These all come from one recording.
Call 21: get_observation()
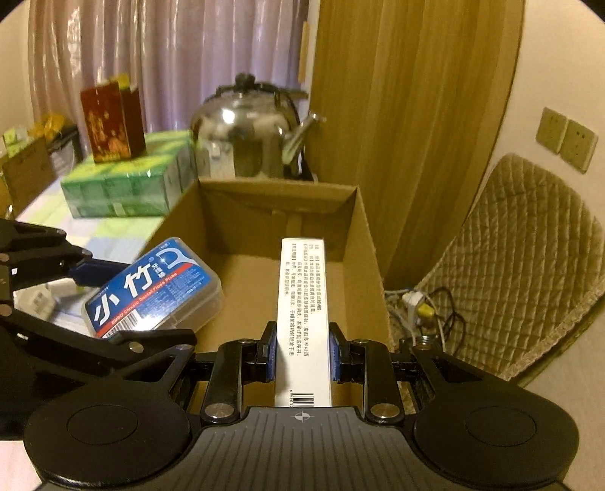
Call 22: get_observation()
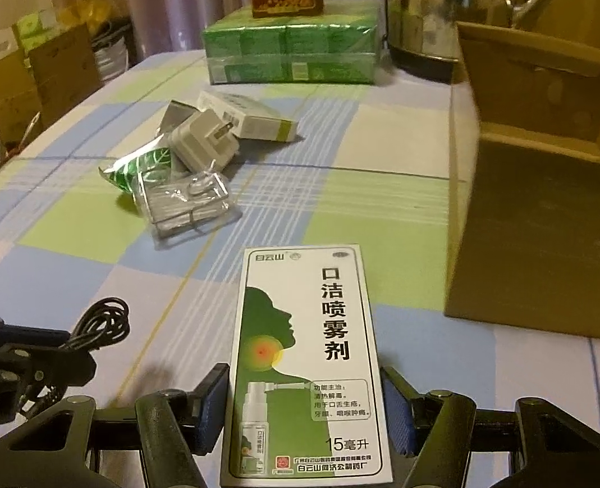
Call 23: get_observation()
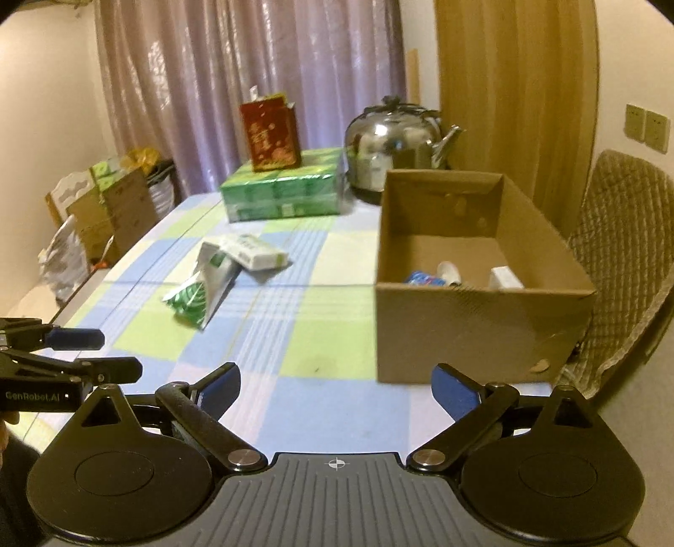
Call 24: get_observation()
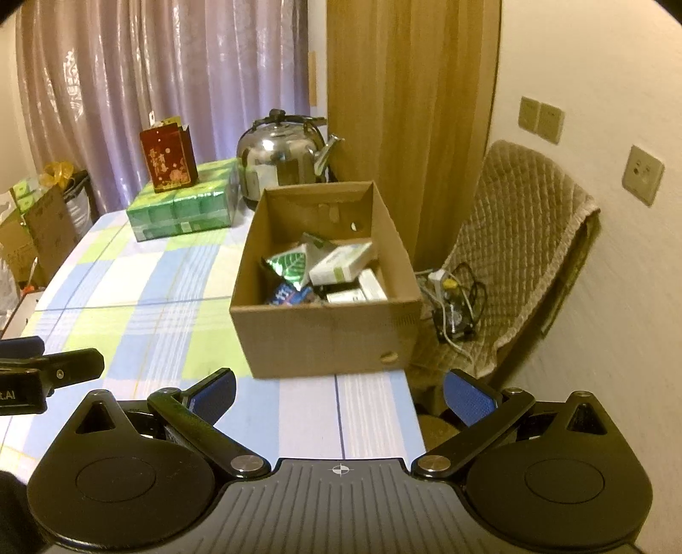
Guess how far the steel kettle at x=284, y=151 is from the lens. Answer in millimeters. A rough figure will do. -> approx. 688 millimeters
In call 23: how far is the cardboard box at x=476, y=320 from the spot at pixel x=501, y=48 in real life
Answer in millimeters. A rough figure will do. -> approx. 758 millimeters
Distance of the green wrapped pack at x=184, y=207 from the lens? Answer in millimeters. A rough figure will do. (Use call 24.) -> approx. 658 millimeters
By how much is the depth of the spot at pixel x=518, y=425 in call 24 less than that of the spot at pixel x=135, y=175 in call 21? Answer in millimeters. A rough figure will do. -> 358 millimeters
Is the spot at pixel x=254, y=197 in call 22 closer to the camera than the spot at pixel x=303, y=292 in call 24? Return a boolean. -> true
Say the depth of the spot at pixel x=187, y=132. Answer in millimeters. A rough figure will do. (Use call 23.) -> approx. 1514 millimeters
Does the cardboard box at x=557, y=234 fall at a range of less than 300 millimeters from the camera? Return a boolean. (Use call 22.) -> true
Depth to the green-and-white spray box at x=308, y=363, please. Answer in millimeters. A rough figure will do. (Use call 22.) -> approx. 135 millimeters
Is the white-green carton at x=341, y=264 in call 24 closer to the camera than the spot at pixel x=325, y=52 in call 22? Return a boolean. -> true
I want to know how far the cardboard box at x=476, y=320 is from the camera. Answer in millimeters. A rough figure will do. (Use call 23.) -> approx. 254 millimeters
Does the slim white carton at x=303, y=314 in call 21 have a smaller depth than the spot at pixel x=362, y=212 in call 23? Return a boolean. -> true
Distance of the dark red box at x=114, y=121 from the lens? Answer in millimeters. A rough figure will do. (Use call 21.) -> approx. 403 millimeters
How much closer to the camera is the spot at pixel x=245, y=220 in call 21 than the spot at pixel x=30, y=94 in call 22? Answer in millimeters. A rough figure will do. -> 686 millimeters
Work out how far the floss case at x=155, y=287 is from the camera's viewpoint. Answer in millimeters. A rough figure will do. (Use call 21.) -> approx. 148 millimeters
